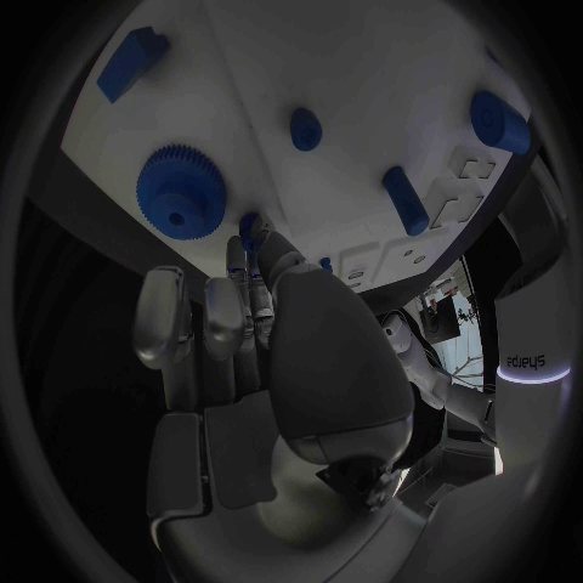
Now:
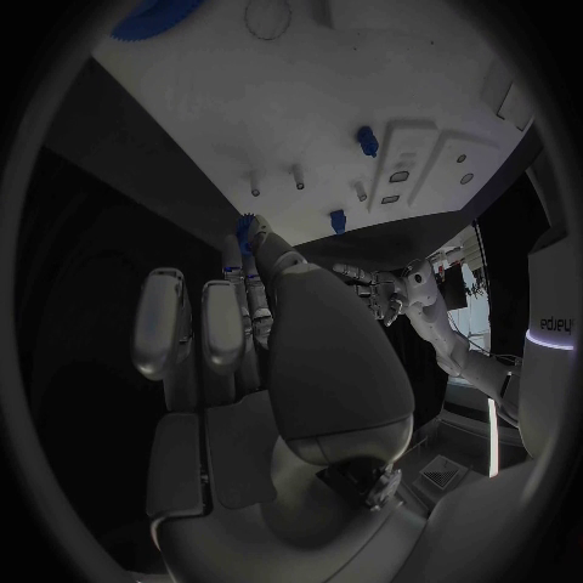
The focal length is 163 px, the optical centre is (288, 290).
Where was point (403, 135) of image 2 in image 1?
[352, 257]
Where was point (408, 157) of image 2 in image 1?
[360, 265]
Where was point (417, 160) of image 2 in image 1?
[369, 263]
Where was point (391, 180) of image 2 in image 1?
[350, 277]
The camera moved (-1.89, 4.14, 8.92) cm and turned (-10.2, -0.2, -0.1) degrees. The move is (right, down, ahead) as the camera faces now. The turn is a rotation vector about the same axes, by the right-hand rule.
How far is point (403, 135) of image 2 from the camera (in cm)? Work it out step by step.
Same point in image 1: (352, 257)
Lens distortion: too large to triangulate
Depth by eye ≈ 9.5 cm
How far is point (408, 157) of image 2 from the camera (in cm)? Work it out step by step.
Same point in image 1: (360, 265)
Lens distortion: too large to triangulate
Depth by eye ≈ 11.6 cm
